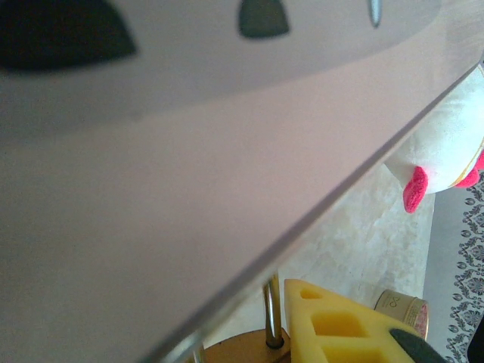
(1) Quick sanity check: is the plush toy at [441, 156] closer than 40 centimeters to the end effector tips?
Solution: Yes.
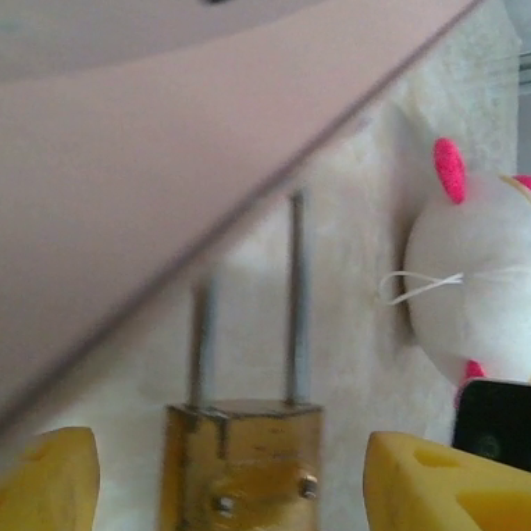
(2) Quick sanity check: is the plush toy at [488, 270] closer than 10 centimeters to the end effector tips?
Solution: No.
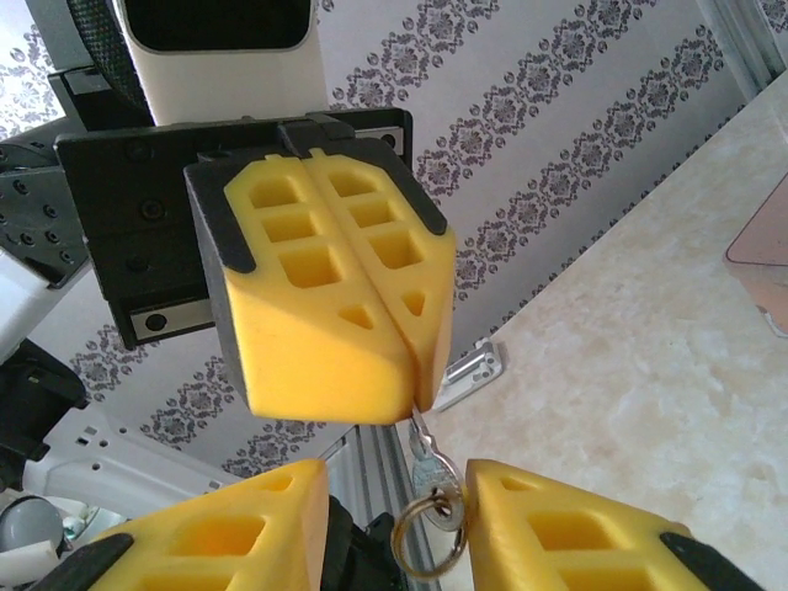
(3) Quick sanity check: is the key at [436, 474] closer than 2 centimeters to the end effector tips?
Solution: Yes.
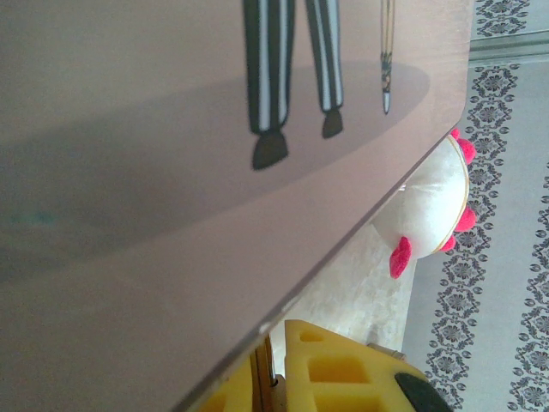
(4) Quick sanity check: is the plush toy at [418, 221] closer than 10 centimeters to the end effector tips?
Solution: No.
